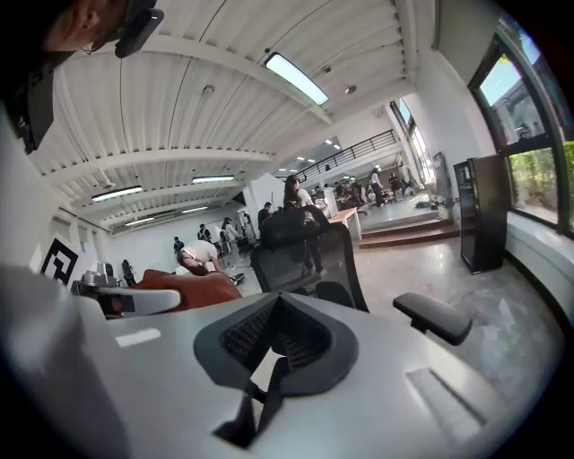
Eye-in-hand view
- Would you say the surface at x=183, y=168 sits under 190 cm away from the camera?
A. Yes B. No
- B
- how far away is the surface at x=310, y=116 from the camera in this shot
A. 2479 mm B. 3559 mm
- A
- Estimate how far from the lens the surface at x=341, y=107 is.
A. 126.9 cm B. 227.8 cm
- B
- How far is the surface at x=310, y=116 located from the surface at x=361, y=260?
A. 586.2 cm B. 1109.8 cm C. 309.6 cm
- C
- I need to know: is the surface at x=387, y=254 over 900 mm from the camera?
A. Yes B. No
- A
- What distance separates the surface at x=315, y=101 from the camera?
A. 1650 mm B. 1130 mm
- A
